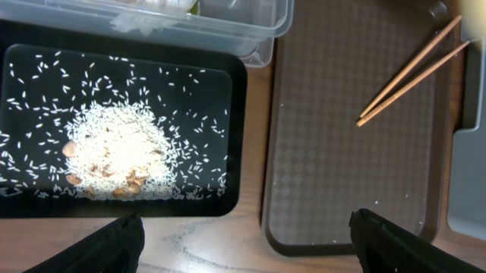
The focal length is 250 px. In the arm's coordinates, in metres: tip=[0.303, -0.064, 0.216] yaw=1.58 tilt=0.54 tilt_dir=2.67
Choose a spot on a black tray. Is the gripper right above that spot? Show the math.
Black tray: pixel (215, 95)
Where the gripper would land: (196, 166)
Gap right in the image: about 0.022 m
Gap up in the image: about 0.090 m
Image right, in the arm's axes = (cos(yaw), sin(yaw)) = (cos(1.58), sin(1.58)) = (-0.009, 1.000)
Image up, in the arm's axes = (-sin(yaw), cos(yaw)) = (-1.000, -0.009)
Move = gap right * image right + gap up * image up = 0.022 * (-0.009, 1.000) + 0.090 * (-1.000, -0.009) = (-0.090, 0.021) m
New position = tip + move = (0.303, -0.064) + (-0.090, 0.021) = (0.213, -0.043) m
Distance to move = sqrt((-0.090)^2 + 0.021^2) = 0.092 m
Lined up (within 0.02 m)? 0.092 >= 0.02, so no
